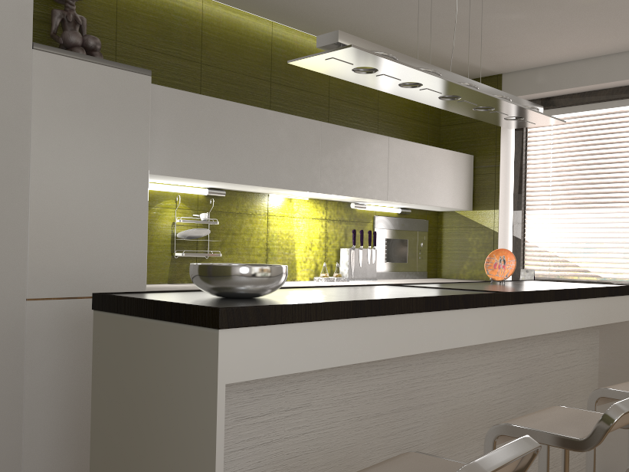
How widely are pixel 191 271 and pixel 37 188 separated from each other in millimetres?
1018

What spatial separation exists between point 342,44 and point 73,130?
120 centimetres

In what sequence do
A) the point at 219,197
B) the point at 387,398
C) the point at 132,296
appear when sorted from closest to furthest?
the point at 132,296 < the point at 387,398 < the point at 219,197

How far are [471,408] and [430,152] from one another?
2.38m

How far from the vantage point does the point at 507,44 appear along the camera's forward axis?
444cm

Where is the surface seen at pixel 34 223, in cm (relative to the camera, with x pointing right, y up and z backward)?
(-112, 5, -275)

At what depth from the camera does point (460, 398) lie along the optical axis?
287 centimetres

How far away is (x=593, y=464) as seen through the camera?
2.80 meters

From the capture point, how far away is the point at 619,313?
11.8 ft

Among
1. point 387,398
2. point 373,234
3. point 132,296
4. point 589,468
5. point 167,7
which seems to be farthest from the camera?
point 373,234

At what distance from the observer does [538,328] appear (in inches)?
116

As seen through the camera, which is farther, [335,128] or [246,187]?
[335,128]

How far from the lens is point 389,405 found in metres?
2.53

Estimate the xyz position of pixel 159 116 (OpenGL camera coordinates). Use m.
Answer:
(-0.74, 0.58, -3.31)

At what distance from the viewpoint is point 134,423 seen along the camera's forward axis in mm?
1990

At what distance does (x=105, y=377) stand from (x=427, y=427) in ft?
4.24

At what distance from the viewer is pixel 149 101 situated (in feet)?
10.2

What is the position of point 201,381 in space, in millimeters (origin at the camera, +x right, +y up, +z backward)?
(-294, -379, -1766)

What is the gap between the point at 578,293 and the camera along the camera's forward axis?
322 cm

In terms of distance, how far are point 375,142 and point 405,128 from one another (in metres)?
0.86

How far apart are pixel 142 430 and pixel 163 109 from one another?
71.3 inches

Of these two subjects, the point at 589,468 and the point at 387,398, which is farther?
the point at 589,468
